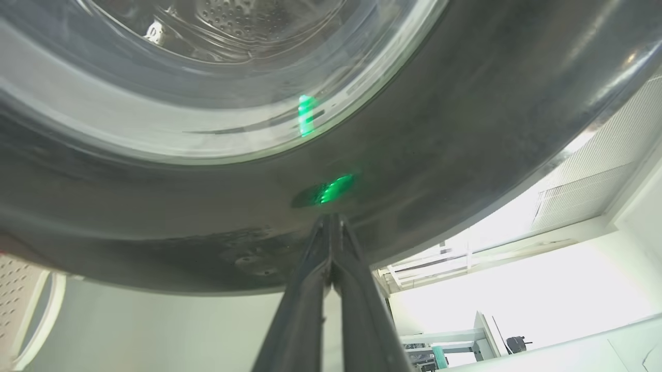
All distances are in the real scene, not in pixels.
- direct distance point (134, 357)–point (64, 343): 12.1 cm
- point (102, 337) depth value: 39.6 cm
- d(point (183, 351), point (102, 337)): 17.8 cm
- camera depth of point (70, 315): 36.7 cm
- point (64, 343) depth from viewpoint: 34.6 cm
